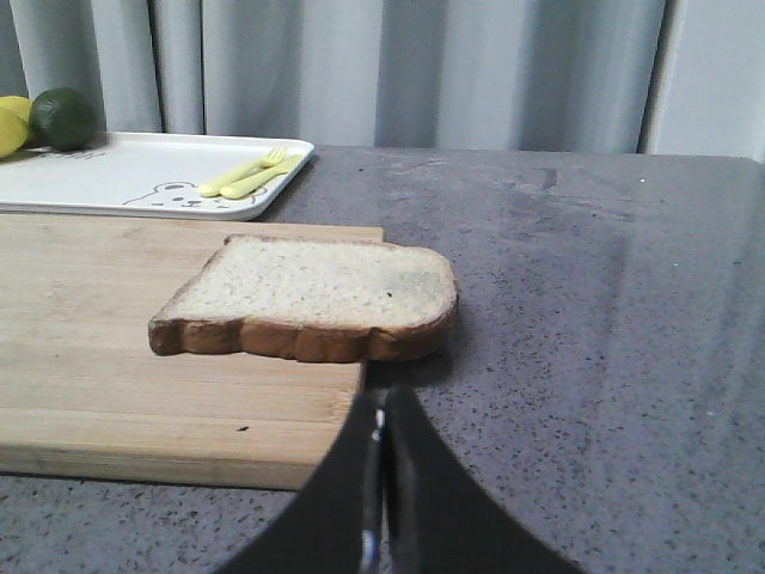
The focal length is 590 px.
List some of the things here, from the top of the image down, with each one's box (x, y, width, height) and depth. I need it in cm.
1. white tray: [0, 133, 314, 88]; 59.3 cm
2. yellow plastic fork: [197, 146, 90, 51]; 64.5 cm
3. wooden cutting board: [0, 214, 384, 274]; 24.5 cm
4. bread slice: [148, 234, 310, 128]; 28.7 cm

